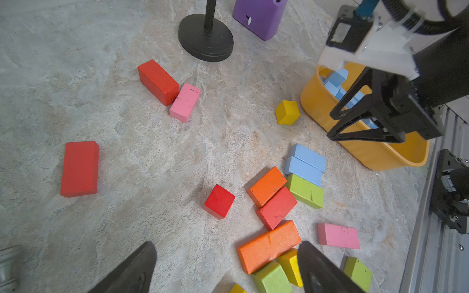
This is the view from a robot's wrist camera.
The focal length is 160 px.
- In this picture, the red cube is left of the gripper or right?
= left
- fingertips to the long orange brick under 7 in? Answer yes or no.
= yes
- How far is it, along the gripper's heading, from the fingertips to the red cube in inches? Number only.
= 3.4
